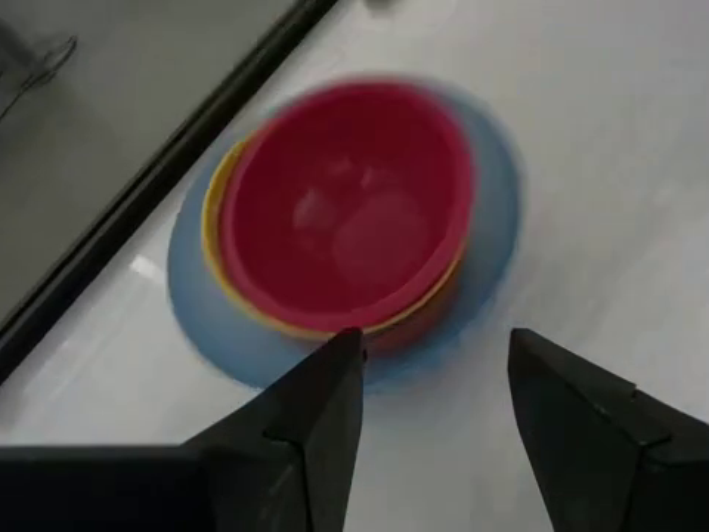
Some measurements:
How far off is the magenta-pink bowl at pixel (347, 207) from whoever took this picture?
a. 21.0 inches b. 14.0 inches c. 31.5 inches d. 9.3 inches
d. 9.3 inches
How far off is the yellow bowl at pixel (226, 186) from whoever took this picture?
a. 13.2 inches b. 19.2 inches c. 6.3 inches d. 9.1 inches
d. 9.1 inches
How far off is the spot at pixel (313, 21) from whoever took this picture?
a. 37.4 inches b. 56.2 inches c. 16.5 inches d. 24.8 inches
c. 16.5 inches
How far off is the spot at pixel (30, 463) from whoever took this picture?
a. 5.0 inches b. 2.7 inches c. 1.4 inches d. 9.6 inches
c. 1.4 inches
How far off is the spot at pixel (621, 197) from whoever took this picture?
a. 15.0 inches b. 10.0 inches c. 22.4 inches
b. 10.0 inches
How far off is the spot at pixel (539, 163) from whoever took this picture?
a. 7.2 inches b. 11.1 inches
b. 11.1 inches
